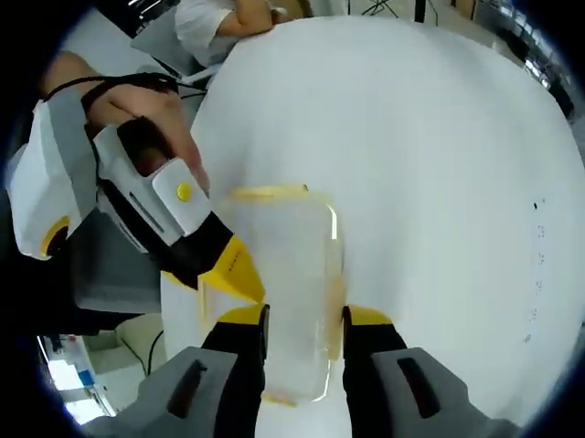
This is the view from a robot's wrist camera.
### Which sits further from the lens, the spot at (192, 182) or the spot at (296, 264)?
The spot at (296, 264) is further.

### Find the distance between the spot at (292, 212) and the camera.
Around 8.3 inches.

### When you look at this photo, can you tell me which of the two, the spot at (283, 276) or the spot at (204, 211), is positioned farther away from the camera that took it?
Probably the spot at (283, 276).

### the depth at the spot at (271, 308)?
About 7.8 inches.

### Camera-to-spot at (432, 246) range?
About 6.5 inches.

